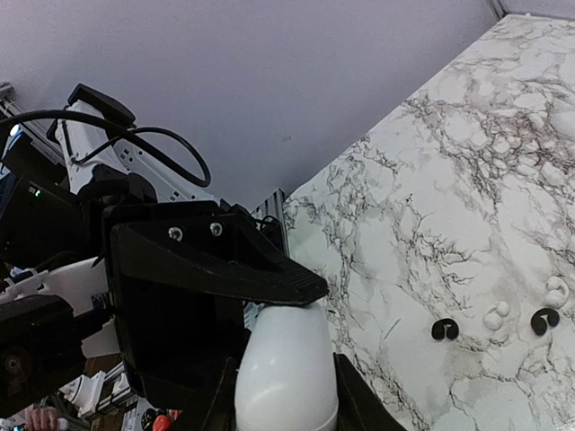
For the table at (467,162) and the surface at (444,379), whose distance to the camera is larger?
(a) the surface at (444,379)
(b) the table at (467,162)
b
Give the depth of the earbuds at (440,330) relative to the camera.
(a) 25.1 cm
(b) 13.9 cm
a
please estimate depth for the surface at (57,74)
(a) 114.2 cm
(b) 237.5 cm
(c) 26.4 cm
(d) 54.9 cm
d
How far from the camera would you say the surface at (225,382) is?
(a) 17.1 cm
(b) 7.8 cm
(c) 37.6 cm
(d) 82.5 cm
b
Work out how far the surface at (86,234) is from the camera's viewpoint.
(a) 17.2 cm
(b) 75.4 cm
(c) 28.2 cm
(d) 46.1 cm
a
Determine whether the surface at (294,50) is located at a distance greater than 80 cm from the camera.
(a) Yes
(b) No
b
